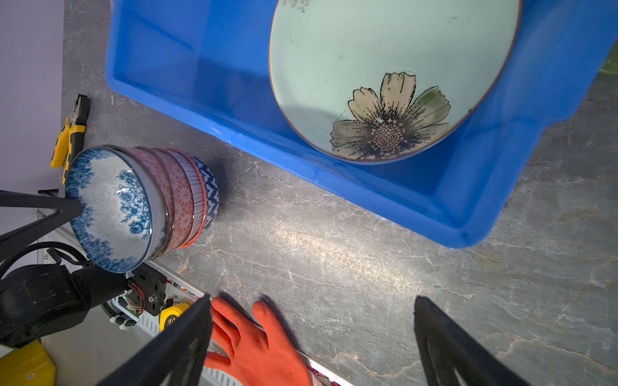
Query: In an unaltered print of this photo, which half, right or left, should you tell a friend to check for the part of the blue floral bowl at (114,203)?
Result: left
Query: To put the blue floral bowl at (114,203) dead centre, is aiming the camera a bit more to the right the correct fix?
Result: no
